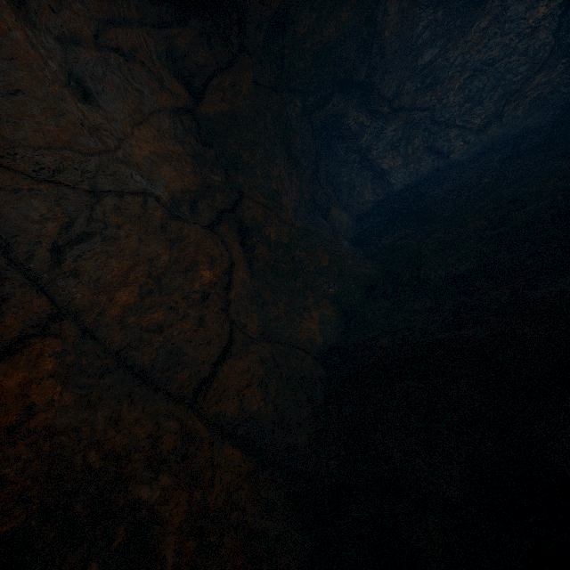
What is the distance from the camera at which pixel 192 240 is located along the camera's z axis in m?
3.30

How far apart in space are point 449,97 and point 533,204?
5229 millimetres

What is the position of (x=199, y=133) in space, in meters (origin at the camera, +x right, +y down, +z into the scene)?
(-1.35, -2.39, 4.49)

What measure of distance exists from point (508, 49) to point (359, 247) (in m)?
5.48

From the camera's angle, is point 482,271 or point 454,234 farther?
point 454,234

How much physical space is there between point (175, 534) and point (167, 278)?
2099 millimetres

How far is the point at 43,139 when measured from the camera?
8.13 ft

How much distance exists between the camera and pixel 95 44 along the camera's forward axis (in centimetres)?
292

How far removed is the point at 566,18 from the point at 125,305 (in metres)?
9.70

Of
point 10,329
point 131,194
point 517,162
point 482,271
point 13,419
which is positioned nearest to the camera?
point 13,419

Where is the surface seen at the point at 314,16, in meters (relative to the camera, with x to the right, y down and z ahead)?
(0.56, -5.02, 5.33)

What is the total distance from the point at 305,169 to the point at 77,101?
17.1 ft

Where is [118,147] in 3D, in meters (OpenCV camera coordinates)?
(-1.78, -1.48, 3.06)

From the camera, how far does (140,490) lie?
207 cm

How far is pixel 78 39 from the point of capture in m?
2.77

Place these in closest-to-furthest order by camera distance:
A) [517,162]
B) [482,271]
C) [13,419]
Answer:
[13,419] → [482,271] → [517,162]

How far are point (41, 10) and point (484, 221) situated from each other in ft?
18.3

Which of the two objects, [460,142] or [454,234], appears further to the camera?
[460,142]

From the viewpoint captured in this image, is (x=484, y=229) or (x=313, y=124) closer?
(x=484, y=229)

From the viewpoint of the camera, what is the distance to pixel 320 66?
21.2ft

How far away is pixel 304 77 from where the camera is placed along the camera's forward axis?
6211mm

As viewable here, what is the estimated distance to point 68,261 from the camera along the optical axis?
2.48 m

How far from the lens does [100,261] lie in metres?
2.62
